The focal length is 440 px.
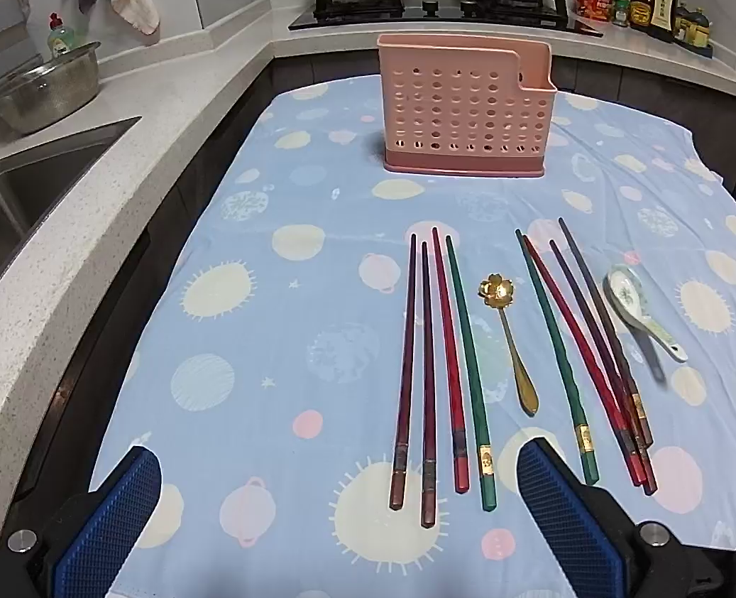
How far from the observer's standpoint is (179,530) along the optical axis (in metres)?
0.216

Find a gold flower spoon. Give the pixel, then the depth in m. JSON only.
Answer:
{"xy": [507, 339], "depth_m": 0.304}

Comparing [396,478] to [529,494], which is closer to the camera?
[529,494]

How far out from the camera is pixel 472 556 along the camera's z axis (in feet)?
0.662

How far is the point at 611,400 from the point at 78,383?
0.394 meters

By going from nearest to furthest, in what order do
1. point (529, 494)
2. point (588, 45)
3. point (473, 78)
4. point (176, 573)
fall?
point (529, 494) → point (176, 573) → point (473, 78) → point (588, 45)

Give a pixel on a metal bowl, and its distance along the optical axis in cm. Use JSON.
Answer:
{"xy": [51, 87], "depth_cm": 58.8}

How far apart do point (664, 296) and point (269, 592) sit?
14.82 inches

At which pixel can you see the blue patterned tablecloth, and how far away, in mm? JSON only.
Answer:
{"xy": [263, 354], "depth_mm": 306}

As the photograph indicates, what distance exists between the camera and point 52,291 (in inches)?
10.94

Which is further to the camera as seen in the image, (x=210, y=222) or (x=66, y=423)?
(x=210, y=222)

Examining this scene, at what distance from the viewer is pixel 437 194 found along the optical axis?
1.412ft

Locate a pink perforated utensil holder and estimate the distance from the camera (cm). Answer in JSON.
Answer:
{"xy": [466, 104], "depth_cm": 40.3}

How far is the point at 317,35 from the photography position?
0.790 metres

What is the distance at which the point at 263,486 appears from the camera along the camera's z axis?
237 millimetres

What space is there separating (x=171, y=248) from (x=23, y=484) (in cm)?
30.7

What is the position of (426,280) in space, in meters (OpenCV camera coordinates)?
(0.047, -0.015, 0.346)

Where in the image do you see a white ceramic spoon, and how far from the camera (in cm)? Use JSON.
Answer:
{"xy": [636, 303], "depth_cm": 31.6}

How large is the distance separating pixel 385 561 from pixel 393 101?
0.401 m

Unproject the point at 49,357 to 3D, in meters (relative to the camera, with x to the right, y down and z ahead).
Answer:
(-0.232, 0.041, 0.255)

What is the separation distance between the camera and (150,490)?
0.096 meters

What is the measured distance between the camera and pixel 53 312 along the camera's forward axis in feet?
0.863
